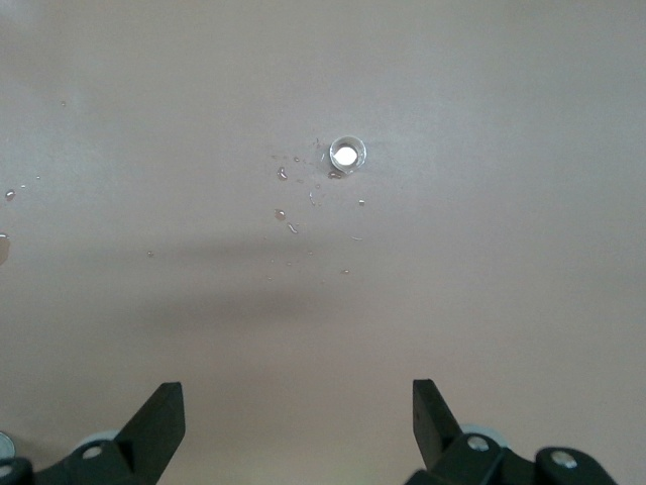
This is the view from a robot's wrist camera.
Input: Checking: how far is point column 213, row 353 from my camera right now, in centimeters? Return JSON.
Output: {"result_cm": 64.8}
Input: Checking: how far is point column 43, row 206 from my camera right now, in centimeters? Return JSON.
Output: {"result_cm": 61.1}
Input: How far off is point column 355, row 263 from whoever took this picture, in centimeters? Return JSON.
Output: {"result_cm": 62.7}
